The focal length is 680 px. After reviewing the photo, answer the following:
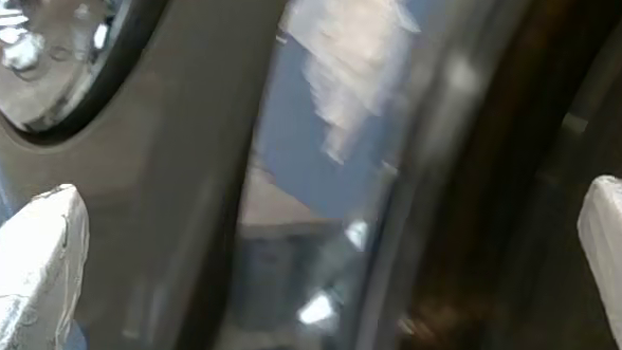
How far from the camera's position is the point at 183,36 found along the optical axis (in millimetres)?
352

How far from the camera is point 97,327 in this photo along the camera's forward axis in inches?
16.30

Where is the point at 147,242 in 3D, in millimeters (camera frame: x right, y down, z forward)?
(-93, 38, 383)

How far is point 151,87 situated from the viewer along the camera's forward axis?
370 mm

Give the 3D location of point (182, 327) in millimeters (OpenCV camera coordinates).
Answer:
(-74, 87, 387)

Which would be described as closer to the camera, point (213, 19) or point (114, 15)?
point (213, 19)

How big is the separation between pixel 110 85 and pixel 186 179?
0.299ft

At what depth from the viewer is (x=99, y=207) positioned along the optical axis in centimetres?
40.2

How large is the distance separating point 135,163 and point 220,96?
0.245 ft

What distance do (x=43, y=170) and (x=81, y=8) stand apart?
11.6 cm

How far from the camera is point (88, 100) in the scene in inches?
16.63

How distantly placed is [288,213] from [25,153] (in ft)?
1.098

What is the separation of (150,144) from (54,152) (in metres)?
0.132

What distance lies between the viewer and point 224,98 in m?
0.337

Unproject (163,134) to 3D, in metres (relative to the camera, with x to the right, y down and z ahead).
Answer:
(-0.078, -0.021, 0.362)

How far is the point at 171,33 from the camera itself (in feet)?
1.187

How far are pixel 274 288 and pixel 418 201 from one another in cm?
7.0

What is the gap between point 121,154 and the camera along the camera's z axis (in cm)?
39.1

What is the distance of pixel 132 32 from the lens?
0.384 metres
